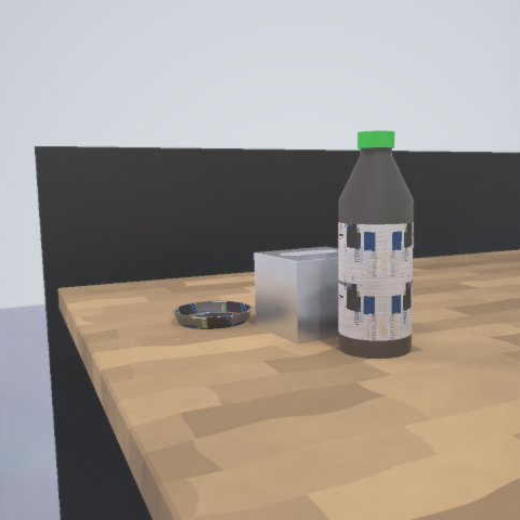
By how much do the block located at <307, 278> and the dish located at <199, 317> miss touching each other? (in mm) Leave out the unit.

13

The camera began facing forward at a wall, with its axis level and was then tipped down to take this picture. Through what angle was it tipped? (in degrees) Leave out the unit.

8

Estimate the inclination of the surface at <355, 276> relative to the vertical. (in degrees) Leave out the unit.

0

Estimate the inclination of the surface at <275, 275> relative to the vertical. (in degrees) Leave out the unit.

0

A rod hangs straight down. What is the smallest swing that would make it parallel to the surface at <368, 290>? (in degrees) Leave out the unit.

0

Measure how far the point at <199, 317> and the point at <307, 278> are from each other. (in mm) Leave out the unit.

122

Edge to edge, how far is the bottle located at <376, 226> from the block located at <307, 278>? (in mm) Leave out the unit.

17

